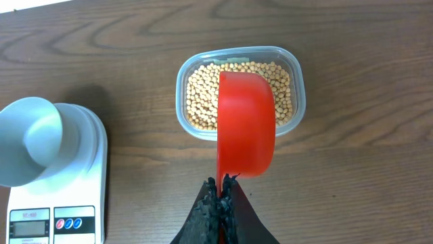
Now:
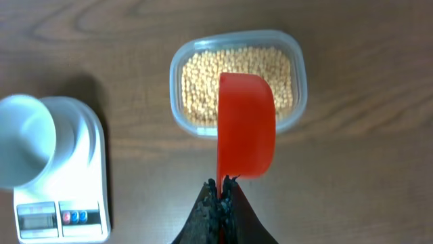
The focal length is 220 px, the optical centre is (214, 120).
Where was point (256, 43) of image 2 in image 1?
[257, 58]
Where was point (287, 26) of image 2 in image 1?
[286, 47]
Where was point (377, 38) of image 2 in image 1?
[370, 60]
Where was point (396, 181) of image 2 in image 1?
[397, 196]
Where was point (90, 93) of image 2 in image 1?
[98, 102]
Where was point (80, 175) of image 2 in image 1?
[80, 180]
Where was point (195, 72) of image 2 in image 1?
[201, 82]
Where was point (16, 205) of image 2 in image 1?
[10, 211]
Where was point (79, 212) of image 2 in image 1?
[74, 219]
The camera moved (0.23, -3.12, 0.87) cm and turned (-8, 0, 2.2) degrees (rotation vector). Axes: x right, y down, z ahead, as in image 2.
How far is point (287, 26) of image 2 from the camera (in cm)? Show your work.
Match in image 1: (286, 47)
Lens distortion: small
Corrected for the turn = (286, 47) rotated by (8, 0, -2.2) degrees = (287, 8)
Disparity in y = 8 - 26 = -18 px
Pixels from centre = 8 - 120 = -112 px
Depth = (focal length * move down - pixels from centre * move ahead) / disparity = (220 * (-3.12) - (-112) * 0.87) / (-18) = (-686.4 - (-97.44)) / (-18) = -588.96 / (-18) = 32.7 cm
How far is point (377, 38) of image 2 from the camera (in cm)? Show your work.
Match in image 1: (370, 60)
Lens distortion: small
Corrected for the turn = (370, 60) rotated by (8, 0, -2.2) degrees = (375, 19)
Disparity in y = 19 - 38 = -19 px
Pixels from centre = 19 - 120 = -101 px
Depth = (focal length * move down - pixels from centre * move ahead) / disparity = (220 * (-3.12) - (-101) * 0.87) / (-19) = (-686.4 - (-87.87)) / (-19) = -598.53 / (-19) = 31.5 cm
